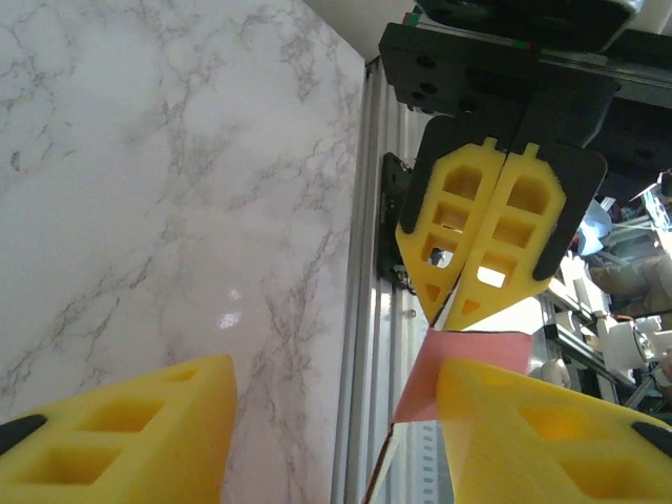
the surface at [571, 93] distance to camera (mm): 116
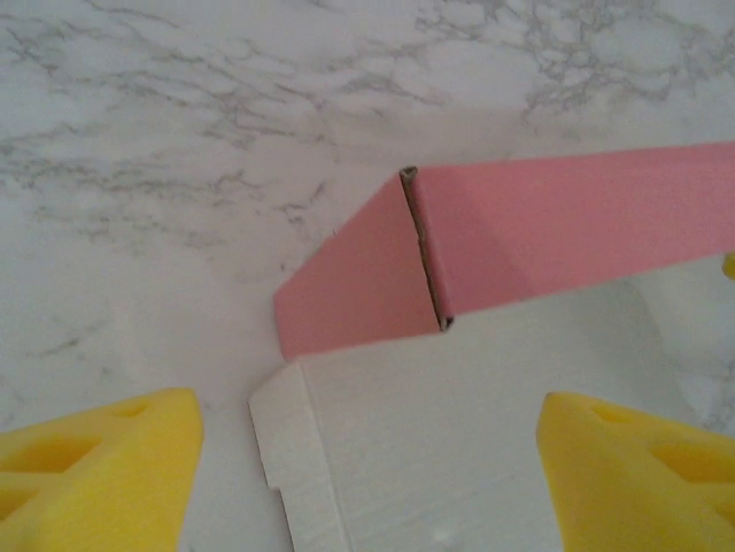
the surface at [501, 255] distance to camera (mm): 83
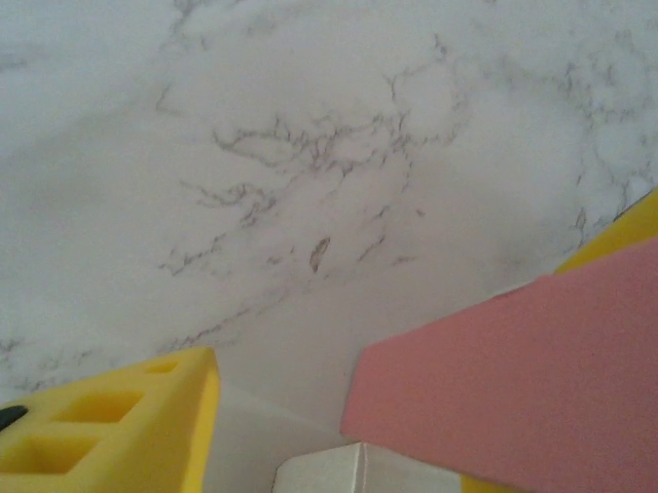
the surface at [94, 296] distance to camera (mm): 122
